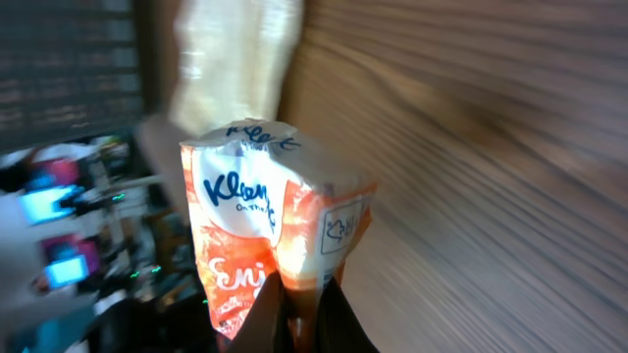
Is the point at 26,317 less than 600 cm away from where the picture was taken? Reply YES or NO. YES
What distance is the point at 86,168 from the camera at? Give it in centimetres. 297.4 cm
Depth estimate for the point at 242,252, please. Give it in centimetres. 9.8 cm
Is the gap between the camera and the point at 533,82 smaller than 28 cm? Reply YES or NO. YES
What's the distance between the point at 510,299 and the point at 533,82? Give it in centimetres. 9.2 cm
